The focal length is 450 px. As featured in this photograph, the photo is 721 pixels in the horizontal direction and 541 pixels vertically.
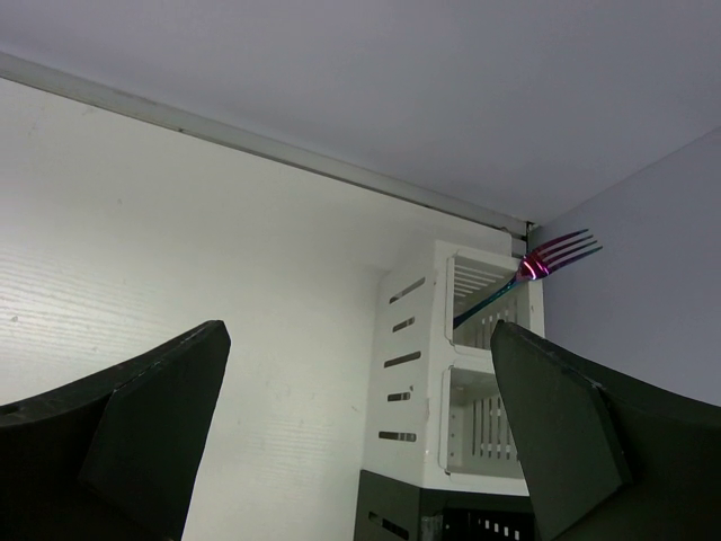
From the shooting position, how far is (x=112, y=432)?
0.272 feet

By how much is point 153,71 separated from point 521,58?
0.341 m

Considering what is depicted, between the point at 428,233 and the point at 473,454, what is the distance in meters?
0.242

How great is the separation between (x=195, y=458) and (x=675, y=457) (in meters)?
0.111

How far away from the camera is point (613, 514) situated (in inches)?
3.04

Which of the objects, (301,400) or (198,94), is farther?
(198,94)

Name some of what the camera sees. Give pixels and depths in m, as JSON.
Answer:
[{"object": "fork", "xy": [552, 256], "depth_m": 0.373}, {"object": "white holder", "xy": [410, 372], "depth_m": 0.356}]

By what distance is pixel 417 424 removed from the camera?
0.327 metres

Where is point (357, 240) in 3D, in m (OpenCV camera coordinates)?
(0.001, -0.031, 0.488)

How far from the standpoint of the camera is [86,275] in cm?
38.7

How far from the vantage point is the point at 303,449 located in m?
0.405

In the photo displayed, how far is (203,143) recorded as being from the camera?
0.461 metres

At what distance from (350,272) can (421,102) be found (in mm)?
184

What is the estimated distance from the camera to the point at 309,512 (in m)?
0.390

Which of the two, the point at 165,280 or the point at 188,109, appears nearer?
the point at 165,280

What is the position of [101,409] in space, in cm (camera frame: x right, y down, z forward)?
(-4.6, 2.6, 8.0)

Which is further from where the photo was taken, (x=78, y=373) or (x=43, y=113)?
(x=43, y=113)

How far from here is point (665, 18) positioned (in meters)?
0.313
